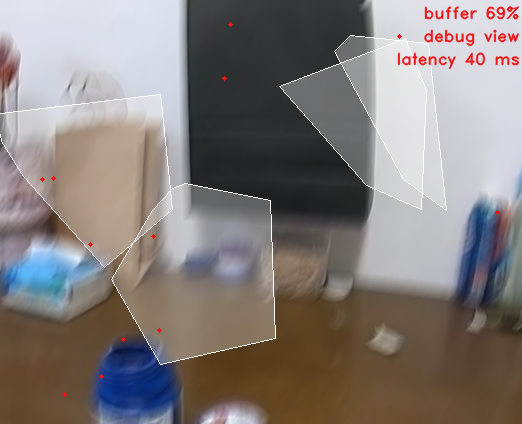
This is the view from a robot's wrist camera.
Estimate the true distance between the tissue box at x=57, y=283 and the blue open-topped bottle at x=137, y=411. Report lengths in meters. It comes to 0.351m.
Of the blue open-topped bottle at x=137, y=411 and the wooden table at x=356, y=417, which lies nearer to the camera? I'd say the blue open-topped bottle.
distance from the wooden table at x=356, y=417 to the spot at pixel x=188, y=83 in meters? About 0.482m apart.
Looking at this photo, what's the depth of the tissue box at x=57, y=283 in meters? Estimated at 0.565m.
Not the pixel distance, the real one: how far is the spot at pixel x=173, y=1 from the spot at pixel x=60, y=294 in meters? Roughly 0.510m.
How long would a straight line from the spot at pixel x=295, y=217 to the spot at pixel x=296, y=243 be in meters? My estimate is 0.080m.
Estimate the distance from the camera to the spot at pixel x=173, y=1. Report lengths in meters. Maybe 0.716m.
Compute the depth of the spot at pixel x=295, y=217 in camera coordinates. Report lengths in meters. 0.624m, roughly.
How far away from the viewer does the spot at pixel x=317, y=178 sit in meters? Roughly 0.610m.
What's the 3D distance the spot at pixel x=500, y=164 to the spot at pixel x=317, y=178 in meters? Looks like 0.332m.
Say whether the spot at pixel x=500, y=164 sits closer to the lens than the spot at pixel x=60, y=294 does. no
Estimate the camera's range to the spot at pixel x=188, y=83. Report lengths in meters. The spot at pixel x=188, y=83 sits about 0.633m away.
